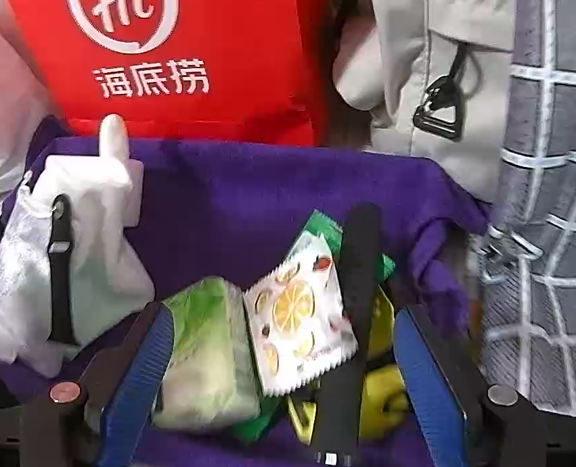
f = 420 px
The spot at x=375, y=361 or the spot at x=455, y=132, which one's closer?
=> The spot at x=375, y=361.
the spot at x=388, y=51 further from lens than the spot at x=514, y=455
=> Yes
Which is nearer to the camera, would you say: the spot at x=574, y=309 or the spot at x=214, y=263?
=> It's the spot at x=574, y=309.
